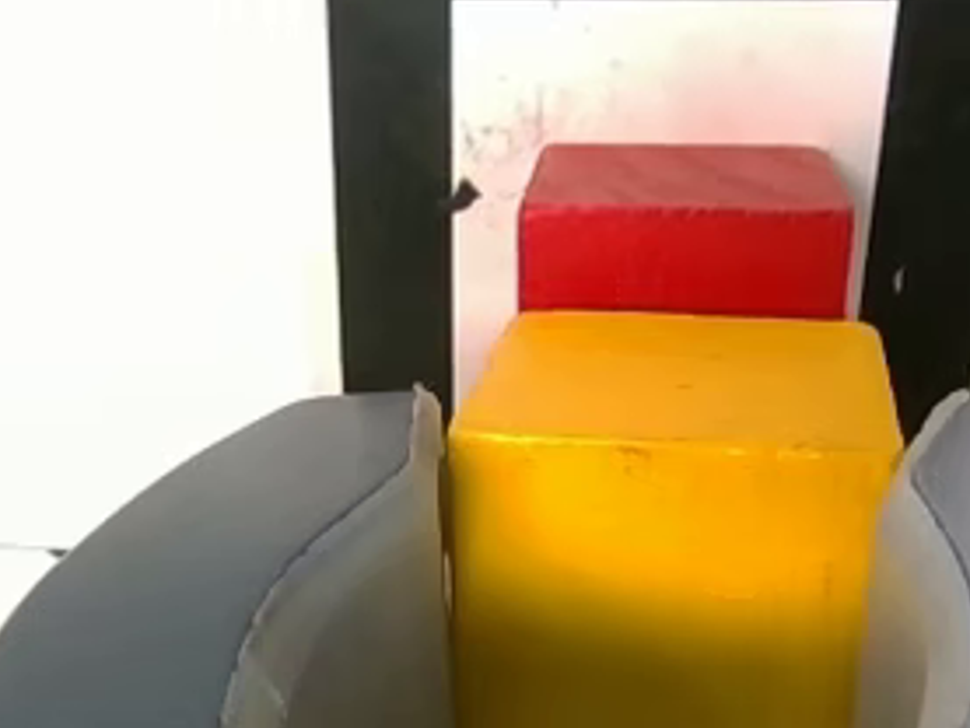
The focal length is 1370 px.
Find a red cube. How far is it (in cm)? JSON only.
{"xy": [702, 232], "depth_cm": 16.2}
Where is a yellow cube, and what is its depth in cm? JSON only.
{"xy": [663, 477], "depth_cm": 11.7}
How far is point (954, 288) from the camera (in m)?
0.201
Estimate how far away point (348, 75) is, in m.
0.200
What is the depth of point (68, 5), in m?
0.201
